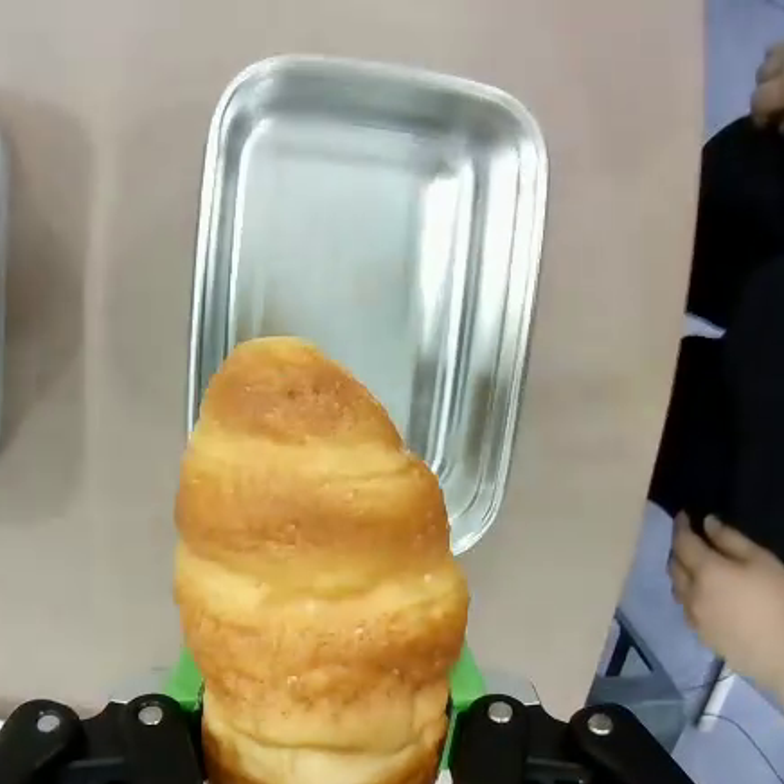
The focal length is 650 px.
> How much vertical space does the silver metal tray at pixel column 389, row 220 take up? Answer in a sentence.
I'd say 0.054m.
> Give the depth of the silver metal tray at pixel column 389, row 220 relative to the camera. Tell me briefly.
0.278m, roughly.
